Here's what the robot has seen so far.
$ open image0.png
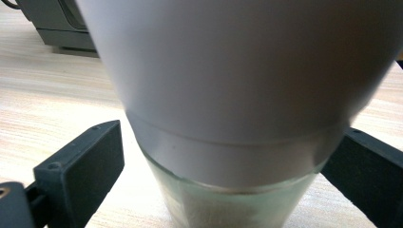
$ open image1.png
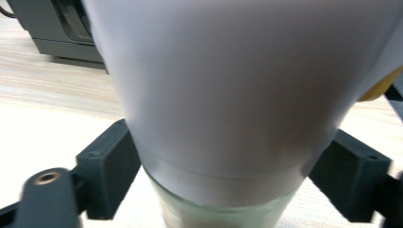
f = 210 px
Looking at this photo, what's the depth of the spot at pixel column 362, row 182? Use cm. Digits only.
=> 6.6
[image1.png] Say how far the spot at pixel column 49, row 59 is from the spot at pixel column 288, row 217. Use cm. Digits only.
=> 34.0
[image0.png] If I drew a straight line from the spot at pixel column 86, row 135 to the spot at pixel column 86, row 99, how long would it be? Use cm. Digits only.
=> 15.2
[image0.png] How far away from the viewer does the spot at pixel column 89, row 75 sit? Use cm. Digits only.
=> 23.7
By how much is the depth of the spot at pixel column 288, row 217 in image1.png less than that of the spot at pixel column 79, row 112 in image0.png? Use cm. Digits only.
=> 5.8
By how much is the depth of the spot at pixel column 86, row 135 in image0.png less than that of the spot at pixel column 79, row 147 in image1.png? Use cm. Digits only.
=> 9.9
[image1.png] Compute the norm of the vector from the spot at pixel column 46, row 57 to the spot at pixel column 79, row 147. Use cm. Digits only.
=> 19.8
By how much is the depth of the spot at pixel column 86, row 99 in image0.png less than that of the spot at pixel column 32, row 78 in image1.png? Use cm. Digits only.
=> 4.7
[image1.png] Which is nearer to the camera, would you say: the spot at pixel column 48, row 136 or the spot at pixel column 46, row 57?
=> spot at pixel column 48, row 136
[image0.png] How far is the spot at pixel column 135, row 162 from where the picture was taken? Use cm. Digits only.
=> 15.4
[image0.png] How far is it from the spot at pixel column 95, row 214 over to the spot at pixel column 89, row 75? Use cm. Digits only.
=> 16.5
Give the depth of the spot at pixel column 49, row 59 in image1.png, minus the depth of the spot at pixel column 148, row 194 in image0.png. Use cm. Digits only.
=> 15.0
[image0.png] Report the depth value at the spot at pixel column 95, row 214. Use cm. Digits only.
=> 12.8
